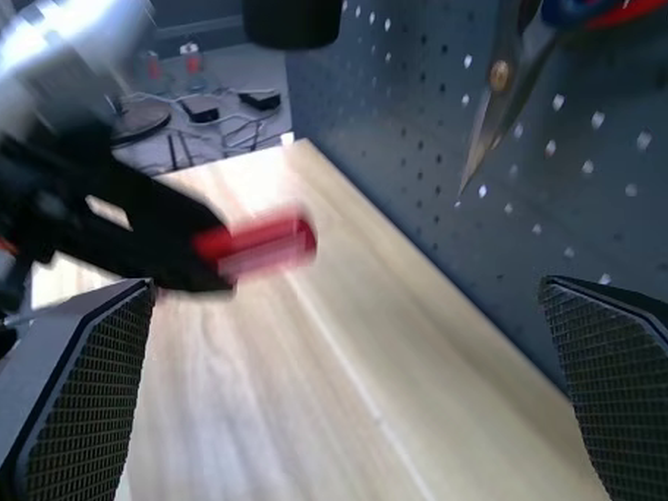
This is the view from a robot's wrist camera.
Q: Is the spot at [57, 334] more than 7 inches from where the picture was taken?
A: no
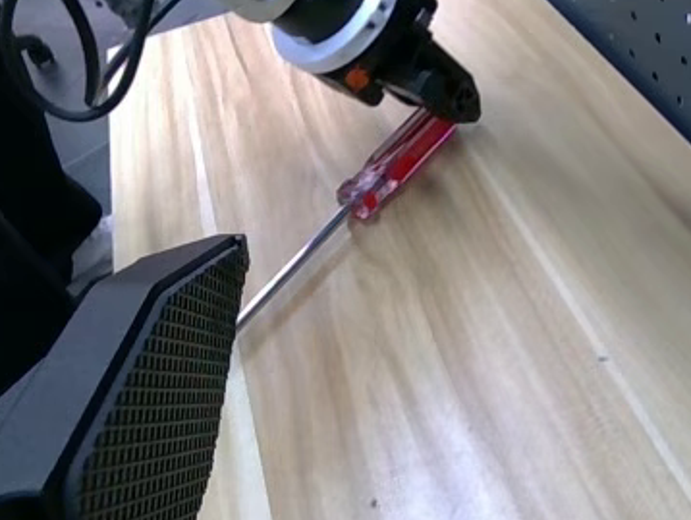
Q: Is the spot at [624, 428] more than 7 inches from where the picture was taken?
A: yes
